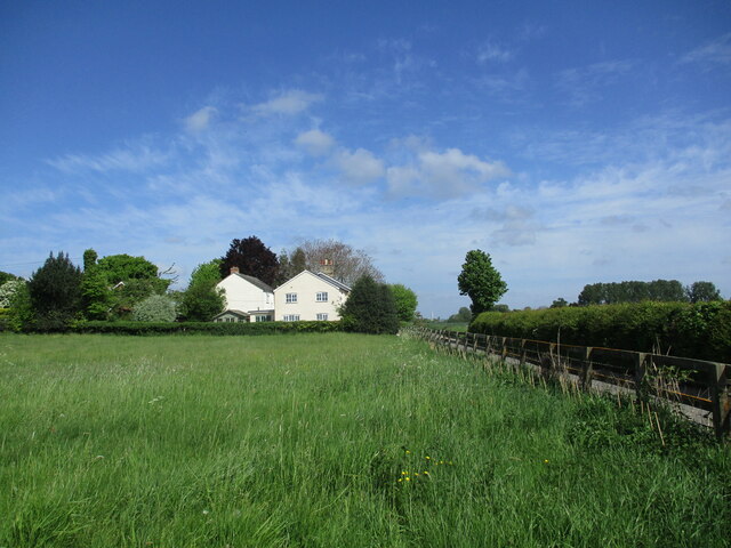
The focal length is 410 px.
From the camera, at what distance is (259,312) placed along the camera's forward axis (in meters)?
58.9

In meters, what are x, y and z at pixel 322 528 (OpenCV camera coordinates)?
(-0.30, 1.80, 2.91)

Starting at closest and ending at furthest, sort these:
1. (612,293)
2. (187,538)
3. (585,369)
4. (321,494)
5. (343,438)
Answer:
(187,538) → (321,494) → (343,438) → (585,369) → (612,293)

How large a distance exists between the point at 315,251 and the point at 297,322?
88.0ft

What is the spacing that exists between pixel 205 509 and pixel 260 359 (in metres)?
11.9

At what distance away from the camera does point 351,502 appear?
131 inches

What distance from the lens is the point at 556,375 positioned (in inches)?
292

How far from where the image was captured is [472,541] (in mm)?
2723

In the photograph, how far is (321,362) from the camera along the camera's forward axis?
12.2 m

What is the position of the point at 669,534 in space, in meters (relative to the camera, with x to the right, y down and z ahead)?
(2.11, 1.81, 2.87)

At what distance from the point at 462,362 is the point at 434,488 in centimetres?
921

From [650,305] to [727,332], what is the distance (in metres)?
2.69

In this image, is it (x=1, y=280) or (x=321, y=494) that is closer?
(x=321, y=494)

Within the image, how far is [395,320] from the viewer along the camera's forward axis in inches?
1780

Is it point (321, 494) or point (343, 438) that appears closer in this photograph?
point (321, 494)

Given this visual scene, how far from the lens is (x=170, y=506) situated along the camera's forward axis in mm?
3074

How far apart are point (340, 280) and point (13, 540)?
2485 inches

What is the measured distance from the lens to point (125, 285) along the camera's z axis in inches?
2120

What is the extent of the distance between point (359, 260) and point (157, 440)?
61998 millimetres

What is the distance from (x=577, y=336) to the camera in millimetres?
13984

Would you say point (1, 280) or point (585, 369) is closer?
point (585, 369)

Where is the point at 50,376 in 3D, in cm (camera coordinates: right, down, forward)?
(-753, 244, 987)

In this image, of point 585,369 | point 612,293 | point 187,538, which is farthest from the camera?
point 612,293
